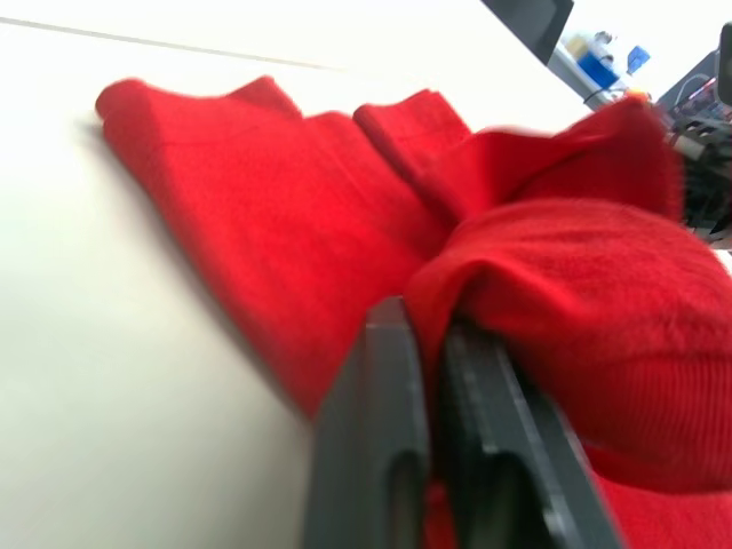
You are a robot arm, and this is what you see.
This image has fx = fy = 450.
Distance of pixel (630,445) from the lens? 6.2 centimeters
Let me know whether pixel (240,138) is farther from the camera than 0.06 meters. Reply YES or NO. YES
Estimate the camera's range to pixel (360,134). 18.7 centimeters
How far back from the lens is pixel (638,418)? 6.1 centimeters
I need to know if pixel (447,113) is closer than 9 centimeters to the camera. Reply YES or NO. NO
